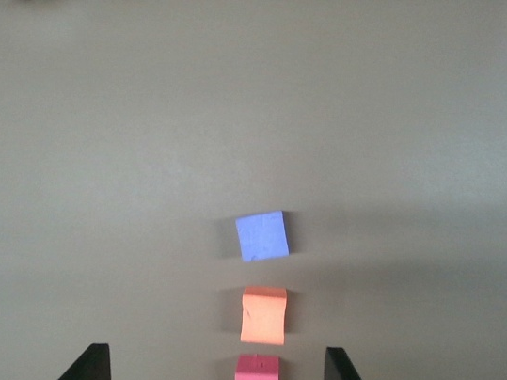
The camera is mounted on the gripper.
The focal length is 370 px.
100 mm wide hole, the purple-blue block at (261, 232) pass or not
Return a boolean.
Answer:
true
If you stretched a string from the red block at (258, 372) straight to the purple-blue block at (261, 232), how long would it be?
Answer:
approx. 196 mm
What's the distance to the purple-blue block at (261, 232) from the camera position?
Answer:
approx. 477 mm
